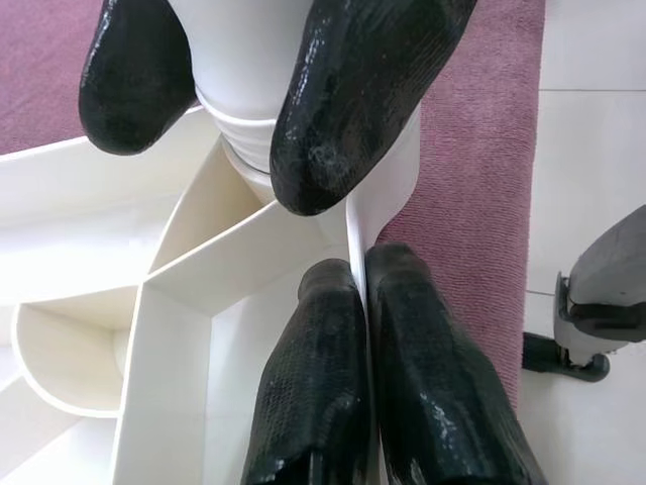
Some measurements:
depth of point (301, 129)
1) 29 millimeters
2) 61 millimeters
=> 2
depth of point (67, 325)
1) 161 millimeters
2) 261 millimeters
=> 1
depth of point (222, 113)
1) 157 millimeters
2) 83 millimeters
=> 2
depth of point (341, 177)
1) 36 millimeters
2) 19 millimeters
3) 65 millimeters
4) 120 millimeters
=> 3
